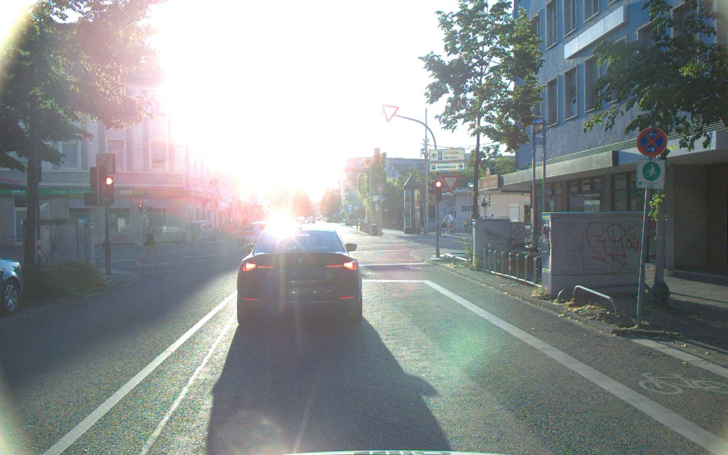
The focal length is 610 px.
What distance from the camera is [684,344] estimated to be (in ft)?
25.8

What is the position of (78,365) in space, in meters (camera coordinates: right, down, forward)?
(-3.23, 1.50, 6.77)

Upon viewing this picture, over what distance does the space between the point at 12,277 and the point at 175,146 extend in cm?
3586

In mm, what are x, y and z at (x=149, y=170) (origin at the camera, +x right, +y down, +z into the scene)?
(-16014, -3704, 44517)

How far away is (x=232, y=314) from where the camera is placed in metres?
10.2

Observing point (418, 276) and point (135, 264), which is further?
point (135, 264)

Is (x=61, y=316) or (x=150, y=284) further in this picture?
(x=150, y=284)

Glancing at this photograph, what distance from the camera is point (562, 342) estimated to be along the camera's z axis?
7865mm

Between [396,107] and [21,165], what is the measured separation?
47.4 ft

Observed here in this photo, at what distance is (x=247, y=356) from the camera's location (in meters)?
6.89

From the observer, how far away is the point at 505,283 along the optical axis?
47.7 ft

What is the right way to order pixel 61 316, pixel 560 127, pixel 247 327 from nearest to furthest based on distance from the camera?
pixel 247 327 → pixel 61 316 → pixel 560 127

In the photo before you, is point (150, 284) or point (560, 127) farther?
point (560, 127)

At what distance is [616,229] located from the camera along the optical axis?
40.7 ft

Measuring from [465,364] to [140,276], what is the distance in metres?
14.8

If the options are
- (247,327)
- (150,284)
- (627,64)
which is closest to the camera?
(247,327)

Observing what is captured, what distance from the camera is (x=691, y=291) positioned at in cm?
1246

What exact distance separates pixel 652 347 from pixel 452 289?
21.7 feet

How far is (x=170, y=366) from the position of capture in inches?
251

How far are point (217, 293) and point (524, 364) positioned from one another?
818 cm

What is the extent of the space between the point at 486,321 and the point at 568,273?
3696 millimetres

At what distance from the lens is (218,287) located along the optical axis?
14528 millimetres

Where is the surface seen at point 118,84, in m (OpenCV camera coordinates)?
(-5.80, -3.06, 14.11)
